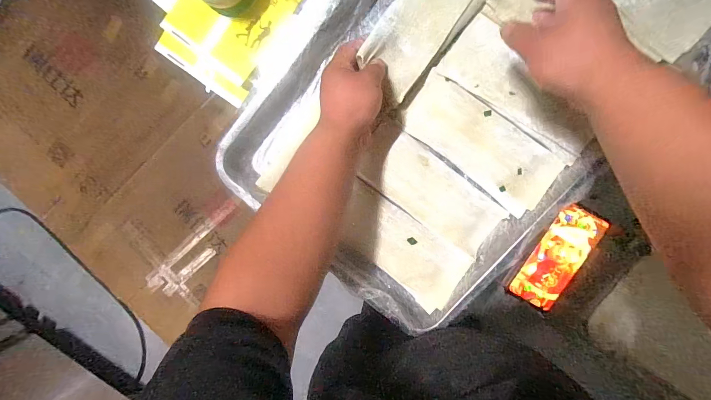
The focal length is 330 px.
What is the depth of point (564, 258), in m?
0.47
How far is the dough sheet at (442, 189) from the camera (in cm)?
44.4
